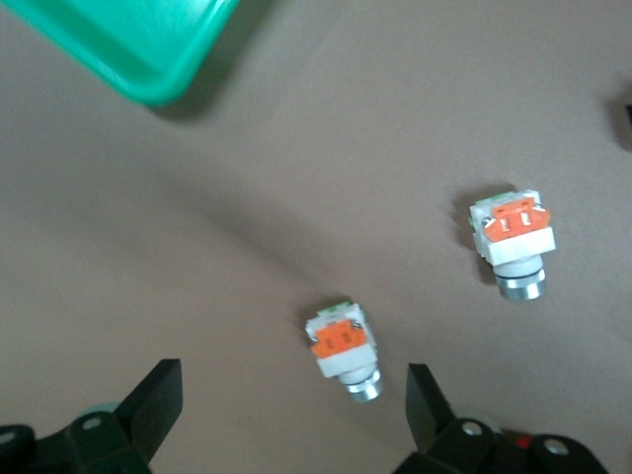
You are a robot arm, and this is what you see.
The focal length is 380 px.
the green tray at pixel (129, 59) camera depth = 23 centimetres.
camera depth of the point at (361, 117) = 24 centimetres.
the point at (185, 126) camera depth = 24 centimetres.
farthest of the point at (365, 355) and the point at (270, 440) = The point at (270, 440).
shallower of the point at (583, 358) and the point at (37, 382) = The point at (583, 358).
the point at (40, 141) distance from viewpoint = 25 centimetres.
